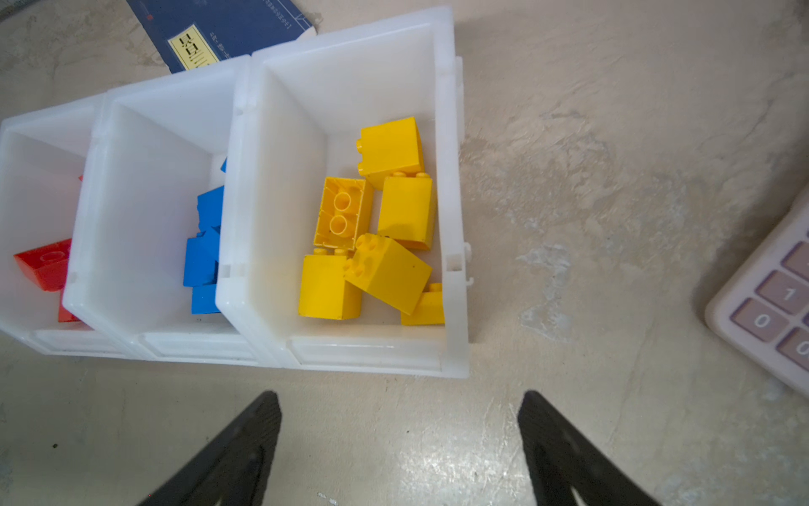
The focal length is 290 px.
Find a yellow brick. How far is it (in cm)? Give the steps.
Position in the image: (408, 194)
Opposite edges: (404, 245), (411, 177)
Apparent size = √((411 − 404)² + (245 − 177)²) = 68 px
Real size ≈ 4.2 cm
Depth = focal length × real size ÷ apparent size = 290 × 4.2 ÷ 68 = 17.9 cm
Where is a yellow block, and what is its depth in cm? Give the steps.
Position in the image: (386, 271)
Opposite edges: (355, 253), (422, 289)
Apparent size = √((422 − 355)² + (289 − 253)²) = 76 px
Real size ≈ 4.7 cm
Depth = focal length × real size ÷ apparent size = 290 × 4.7 ÷ 76 = 17.9 cm
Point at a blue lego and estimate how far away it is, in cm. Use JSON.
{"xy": [203, 296], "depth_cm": 21.1}
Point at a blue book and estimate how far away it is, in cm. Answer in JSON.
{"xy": [198, 32], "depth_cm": 28.3}
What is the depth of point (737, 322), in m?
0.147
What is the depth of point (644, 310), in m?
0.170
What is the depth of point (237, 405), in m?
0.230
